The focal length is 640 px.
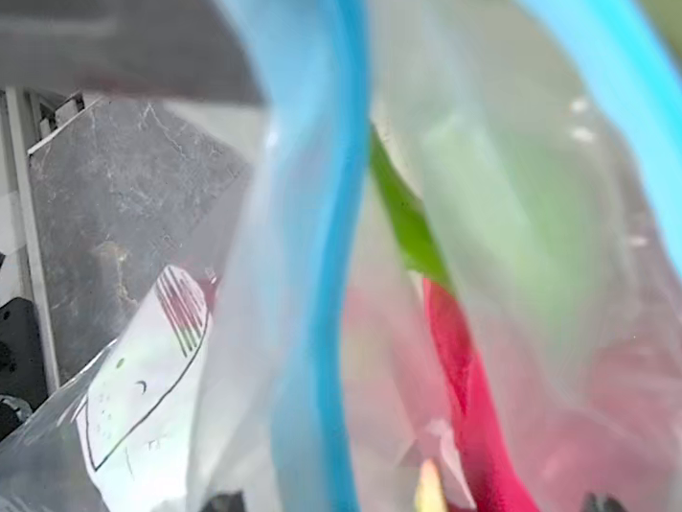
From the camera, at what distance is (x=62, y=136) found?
55.5cm

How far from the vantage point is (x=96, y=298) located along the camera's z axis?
0.48 m

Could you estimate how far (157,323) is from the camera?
29.7cm

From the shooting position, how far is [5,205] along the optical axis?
552 millimetres

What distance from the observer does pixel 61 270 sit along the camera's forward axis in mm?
506

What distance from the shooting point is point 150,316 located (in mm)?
303

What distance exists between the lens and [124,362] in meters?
0.30
